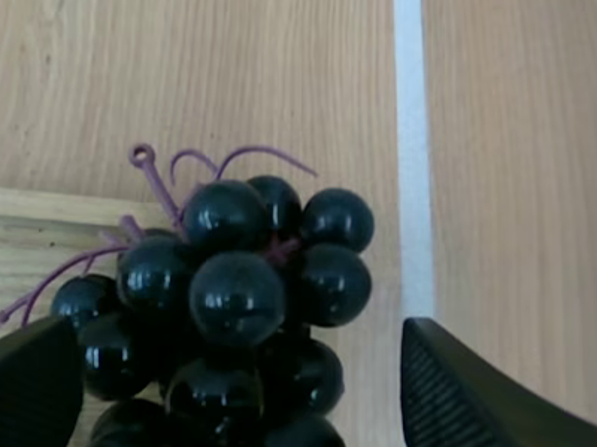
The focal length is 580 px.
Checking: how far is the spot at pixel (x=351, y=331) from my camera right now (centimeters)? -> Roughly 19.8 cm
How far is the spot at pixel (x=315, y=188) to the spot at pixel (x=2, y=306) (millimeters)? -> Roughly 106 mm
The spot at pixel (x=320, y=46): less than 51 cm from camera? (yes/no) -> Yes
